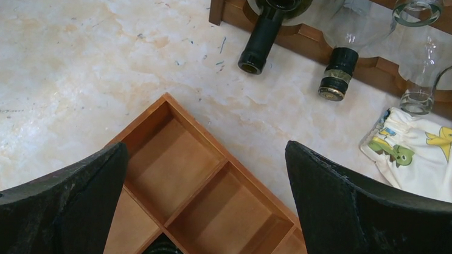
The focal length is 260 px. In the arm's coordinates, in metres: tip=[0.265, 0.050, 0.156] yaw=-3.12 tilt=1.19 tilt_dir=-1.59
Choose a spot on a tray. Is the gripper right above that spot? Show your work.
Tray: at (243, 226)
Where the gripper would land: (194, 171)
Gap right in the image: about 0.051 m
Gap up in the image: about -0.055 m
Image right, in the arm's axes = (cos(yaw), sin(yaw)) = (cos(-3.12), sin(-3.12)) = (-1.000, -0.022)
Image up, in the arm's axes = (-sin(yaw), cos(yaw)) = (0.022, -1.000)
Move = gap right * image right + gap up * image up = 0.051 * (-1.000, -0.022) + (-0.055) * (0.022, -1.000) = (-0.052, 0.054) m
Goal = tip + move = (0.265, 0.050) + (-0.052, 0.054) = (0.213, 0.104) m
Length of the move = sqrt((-0.052)^2 + 0.054^2) = 0.075 m
Lined up (within 0.02 m)? 0.075 >= 0.02, so no
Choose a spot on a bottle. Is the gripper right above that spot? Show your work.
Bottle: at (252, 61)
Where the gripper would land: (194, 171)
Gap right in the image: about 0.058 m
Gap up in the image: about 0.116 m
Image right, in the arm's axes = (cos(yaw), sin(yaw)) = (cos(-3.12), sin(-3.12)) = (-1.000, -0.022)
Image up, in the arm's axes = (-sin(yaw), cos(yaw)) = (0.022, -1.000)
Move = gap right * image right + gap up * image up = 0.058 * (-1.000, -0.022) + 0.116 * (0.022, -1.000) = (-0.055, -0.117) m
Goal = tip + move = (0.265, 0.050) + (-0.055, -0.117) = (0.210, -0.067) m
Length of the move = sqrt((-0.055)^2 + (-0.117)^2) = 0.129 m
Lined up (within 0.02 m)? 0.129 >= 0.02, so no
